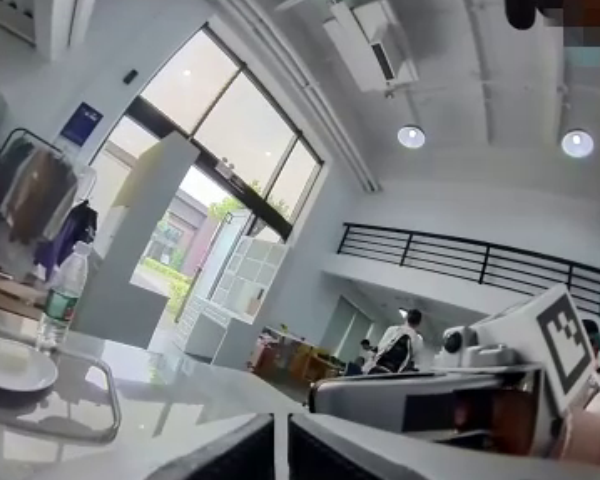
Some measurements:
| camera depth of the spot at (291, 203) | 5285 millimeters |
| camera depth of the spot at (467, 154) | 5289 millimeters |
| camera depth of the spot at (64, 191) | 1897 millimeters |
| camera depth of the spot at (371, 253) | 5472 millimeters |
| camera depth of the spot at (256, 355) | 3518 millimeters |
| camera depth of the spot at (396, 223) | 5476 millimeters |
